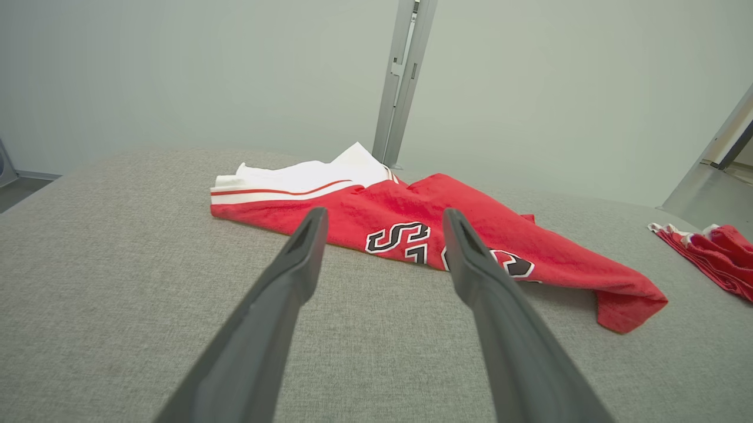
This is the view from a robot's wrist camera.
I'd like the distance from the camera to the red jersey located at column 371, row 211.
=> Roughly 29.6 centimeters from the viewpoint.
